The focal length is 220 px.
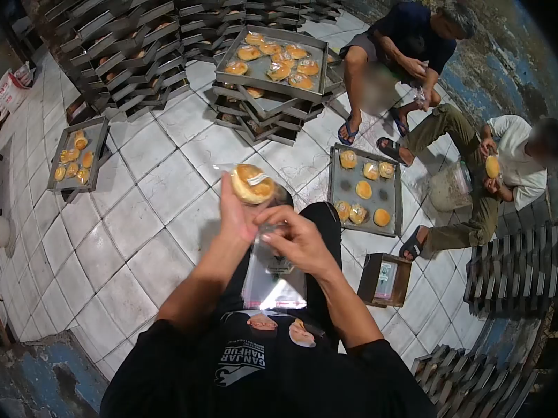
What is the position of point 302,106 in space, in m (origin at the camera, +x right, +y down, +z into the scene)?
(0.111, -0.456, 0.874)

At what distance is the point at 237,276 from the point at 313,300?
19.8 cm

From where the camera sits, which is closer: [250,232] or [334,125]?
[250,232]

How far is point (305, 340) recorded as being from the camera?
12.90 inches

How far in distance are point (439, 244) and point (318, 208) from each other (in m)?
0.851

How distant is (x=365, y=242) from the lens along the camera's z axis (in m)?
1.054

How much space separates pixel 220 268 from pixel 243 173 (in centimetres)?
18.8

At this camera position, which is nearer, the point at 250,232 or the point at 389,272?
the point at 250,232

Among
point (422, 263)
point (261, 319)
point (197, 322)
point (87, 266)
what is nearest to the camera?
point (197, 322)

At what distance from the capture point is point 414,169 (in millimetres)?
1286

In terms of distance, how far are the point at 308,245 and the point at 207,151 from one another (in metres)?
0.906

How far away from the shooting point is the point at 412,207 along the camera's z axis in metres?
1.177

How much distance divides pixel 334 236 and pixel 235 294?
12.58 inches

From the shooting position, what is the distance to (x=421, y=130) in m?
0.965

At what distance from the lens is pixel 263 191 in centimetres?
42.2

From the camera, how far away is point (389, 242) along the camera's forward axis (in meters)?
1.081

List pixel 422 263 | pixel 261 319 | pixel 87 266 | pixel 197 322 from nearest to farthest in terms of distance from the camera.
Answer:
1. pixel 197 322
2. pixel 261 319
3. pixel 87 266
4. pixel 422 263

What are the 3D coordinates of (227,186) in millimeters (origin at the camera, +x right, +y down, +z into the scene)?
(-95, -43, 390)

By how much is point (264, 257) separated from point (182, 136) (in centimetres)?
91.6

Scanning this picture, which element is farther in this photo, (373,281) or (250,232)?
(373,281)

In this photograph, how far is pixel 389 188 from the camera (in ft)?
3.798

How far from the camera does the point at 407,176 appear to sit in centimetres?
123.4

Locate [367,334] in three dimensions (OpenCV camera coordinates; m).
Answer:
(0.172, 0.235, 0.329)
